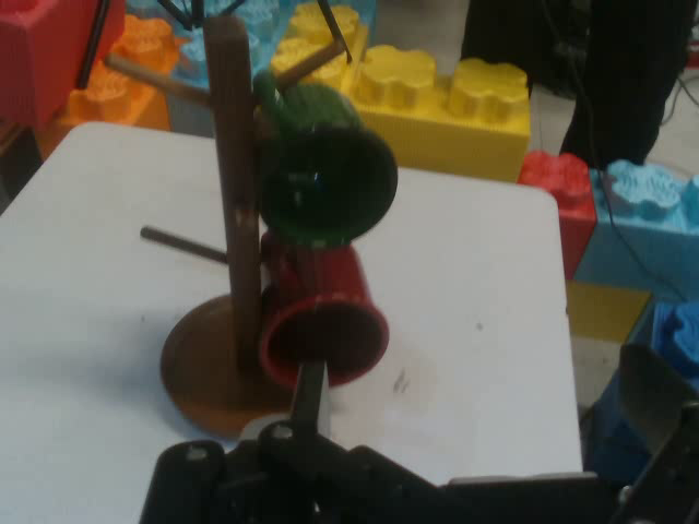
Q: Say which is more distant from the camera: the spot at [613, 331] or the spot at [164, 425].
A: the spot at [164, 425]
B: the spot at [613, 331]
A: B: the spot at [613, 331]
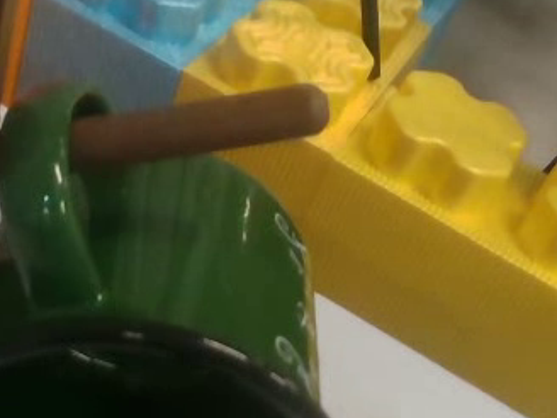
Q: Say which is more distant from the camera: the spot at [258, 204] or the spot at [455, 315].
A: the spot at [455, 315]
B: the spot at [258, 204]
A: A: the spot at [455, 315]
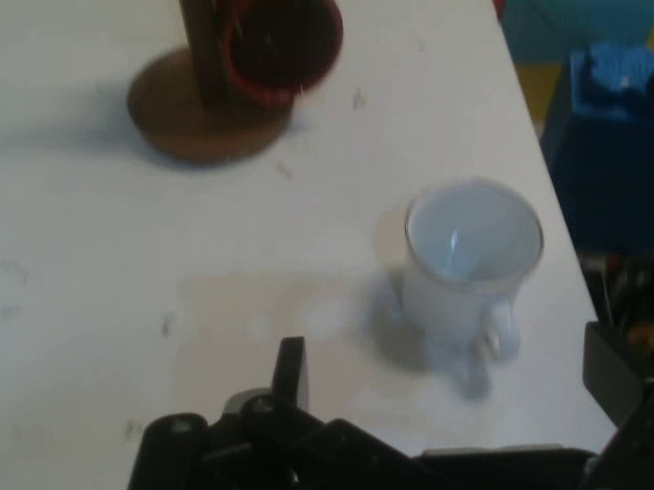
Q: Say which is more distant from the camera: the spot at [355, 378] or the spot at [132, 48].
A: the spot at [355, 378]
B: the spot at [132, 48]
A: B: the spot at [132, 48]
